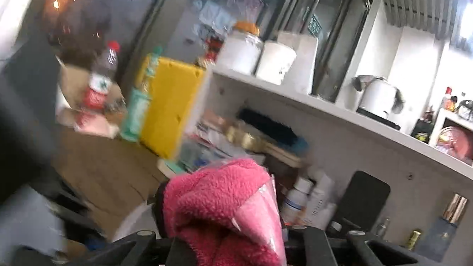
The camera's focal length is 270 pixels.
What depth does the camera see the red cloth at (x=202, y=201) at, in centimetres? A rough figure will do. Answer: 8 cm
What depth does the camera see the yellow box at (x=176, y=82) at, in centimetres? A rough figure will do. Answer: 56 cm
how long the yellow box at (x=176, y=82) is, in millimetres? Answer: 215 mm
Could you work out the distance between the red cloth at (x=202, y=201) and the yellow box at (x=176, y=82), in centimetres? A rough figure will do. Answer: 53 cm
